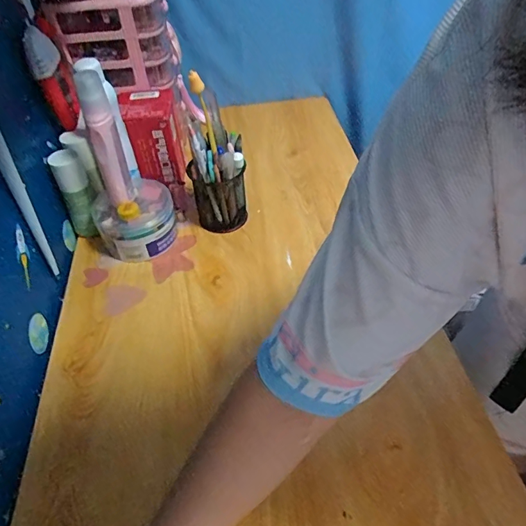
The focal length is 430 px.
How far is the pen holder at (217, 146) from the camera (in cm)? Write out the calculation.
Opposite edges: (198, 74), (201, 227)
True size: about 22.9 cm
Size in the image = sqrt((201 - 198)^2 + (227 - 74)^2) = 153 px
Depth = focal length * true size / size in the image = 430 * 22.9 / 153 = 64.4 cm
